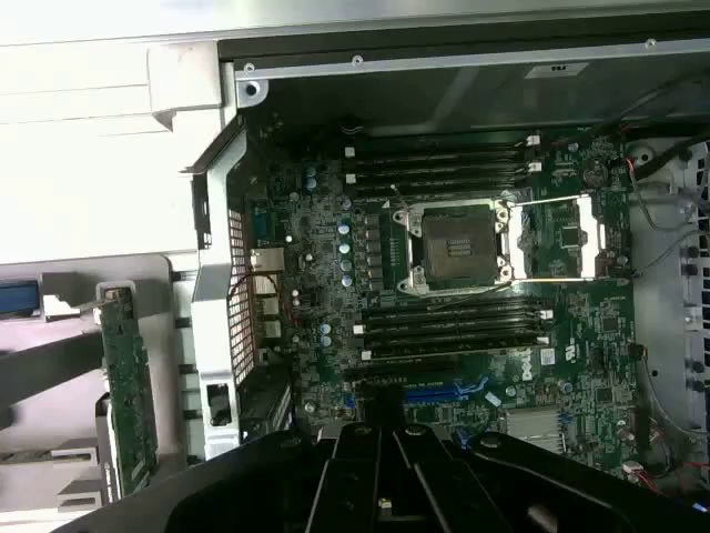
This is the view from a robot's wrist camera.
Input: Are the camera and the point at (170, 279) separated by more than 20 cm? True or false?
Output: true
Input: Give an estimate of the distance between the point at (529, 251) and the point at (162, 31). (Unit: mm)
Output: Best guess: 352 mm.
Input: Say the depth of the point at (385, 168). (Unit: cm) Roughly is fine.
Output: Roughly 35 cm.
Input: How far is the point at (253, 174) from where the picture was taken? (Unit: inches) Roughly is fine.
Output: Its depth is about 11 in.
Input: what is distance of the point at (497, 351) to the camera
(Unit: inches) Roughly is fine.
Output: Approximately 14 in.
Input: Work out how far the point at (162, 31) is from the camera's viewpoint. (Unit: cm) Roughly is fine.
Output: The point at (162, 31) sits about 36 cm away.
